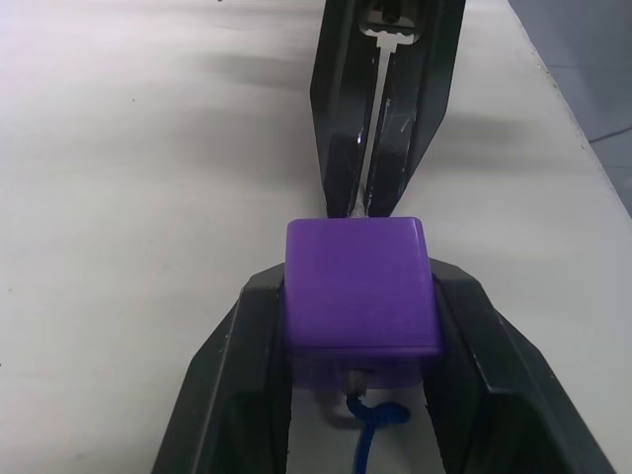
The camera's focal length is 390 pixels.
point (524, 345) z-depth (inches) ... 2.4
point (389, 351) distance to camera (inches) ... 2.6
depth excess of point (513, 25) over point (121, 194) (inches) ... 2.3
sensor-to-point (595, 160) distance (inches) ... 5.1
measured depth of point (179, 43) (inches) ... 6.1
camera-to-point (349, 331) distance (inches) ... 2.7
